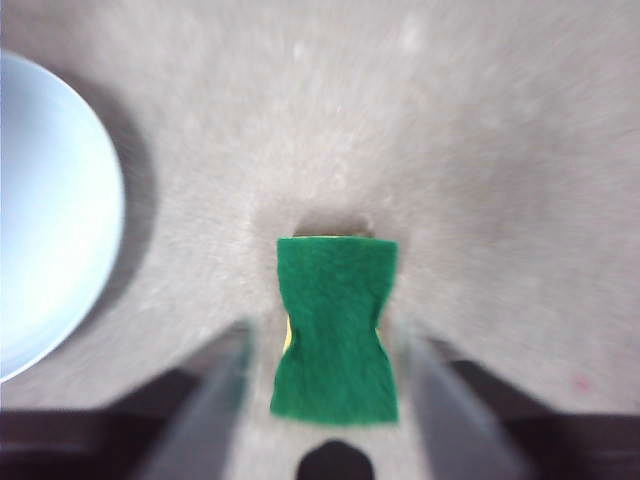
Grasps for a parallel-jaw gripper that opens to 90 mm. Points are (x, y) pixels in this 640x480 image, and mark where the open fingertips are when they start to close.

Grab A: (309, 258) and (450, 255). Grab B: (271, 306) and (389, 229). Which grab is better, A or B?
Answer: B

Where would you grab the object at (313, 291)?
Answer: [[268, 325], [396, 327]]

